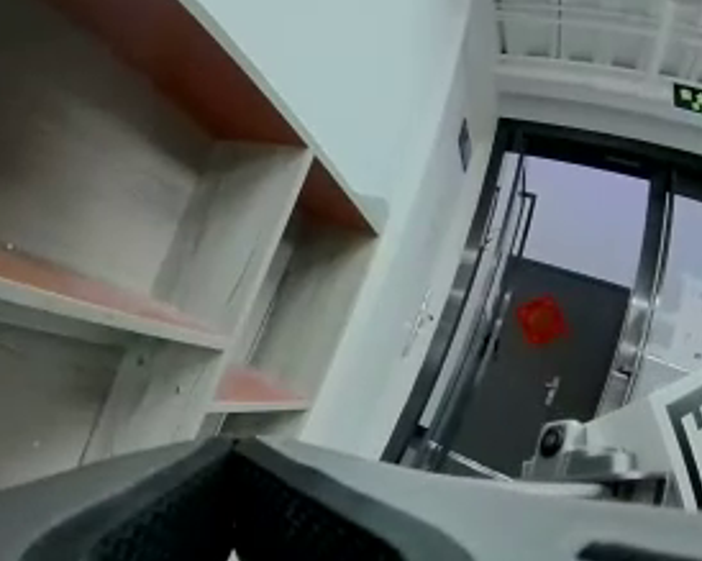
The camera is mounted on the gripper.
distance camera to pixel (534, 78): 196.0cm.
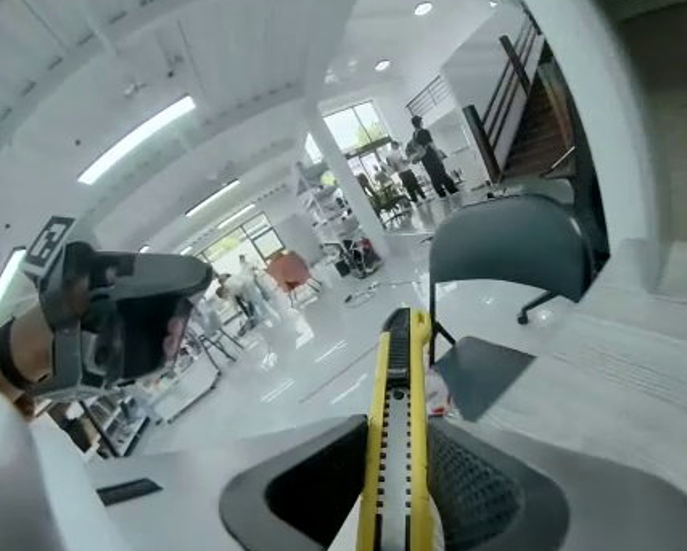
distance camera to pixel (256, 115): 297.5cm.
